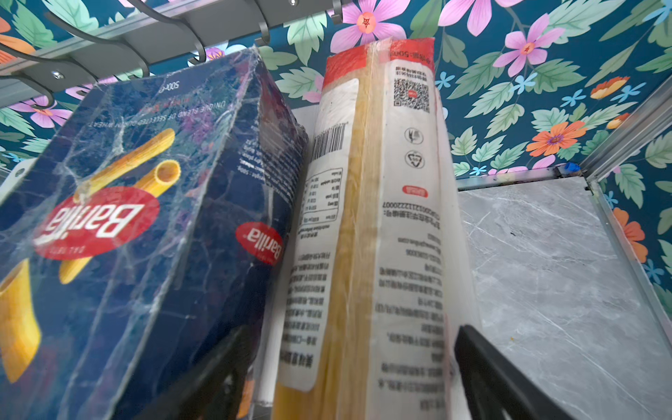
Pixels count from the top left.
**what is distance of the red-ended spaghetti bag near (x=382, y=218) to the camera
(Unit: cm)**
10.7

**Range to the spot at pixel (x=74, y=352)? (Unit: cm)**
8.0

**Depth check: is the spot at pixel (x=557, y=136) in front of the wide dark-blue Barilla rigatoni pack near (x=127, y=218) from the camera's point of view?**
no

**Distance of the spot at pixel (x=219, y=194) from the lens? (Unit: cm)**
10.1

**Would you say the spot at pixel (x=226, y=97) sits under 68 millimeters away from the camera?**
no

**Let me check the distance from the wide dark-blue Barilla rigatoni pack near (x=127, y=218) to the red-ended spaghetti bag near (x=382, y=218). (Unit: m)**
0.114

